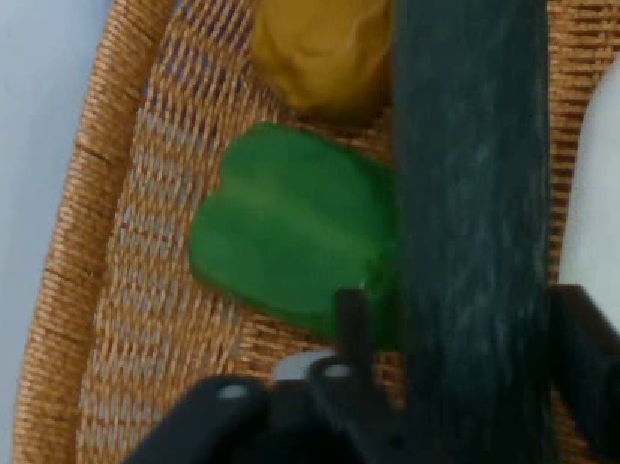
Check whether the distance from the camera to the green pepper at (289, 237) exceeds 50 cm. (Y/N)

N.

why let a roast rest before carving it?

Resting helps the meat hold on to its juices when it's cut.

I'd like the distance from the camera to the orange-brown vegetable at (321, 17). Report lengths in cm.

31.5 cm.

Is the surface at (304, 80) less than 20 cm from the camera? (Y/N)

N.

Of the two, the surface at (259, 130) and the surface at (261, 339), which is closest to the camera?

The surface at (259, 130).

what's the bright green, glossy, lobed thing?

a green bell pepper

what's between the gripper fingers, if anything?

a long, dark green vegetable

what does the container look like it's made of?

woven wicker

